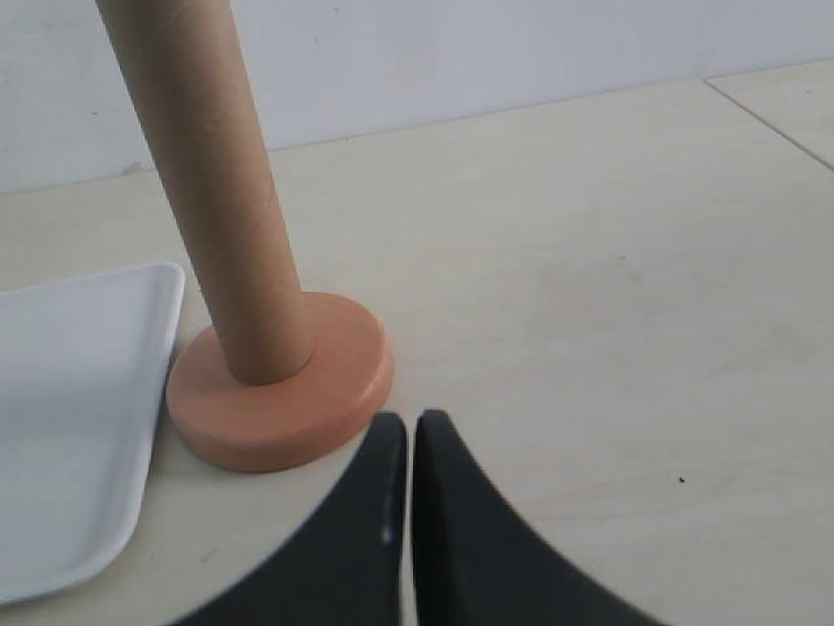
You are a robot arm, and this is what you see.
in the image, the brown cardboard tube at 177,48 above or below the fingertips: above
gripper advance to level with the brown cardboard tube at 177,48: 16 centimetres
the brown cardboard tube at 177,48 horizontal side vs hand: left
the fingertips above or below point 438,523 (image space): above
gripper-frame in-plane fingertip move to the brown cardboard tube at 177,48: left by 9 centimetres, then up by 7 centimetres
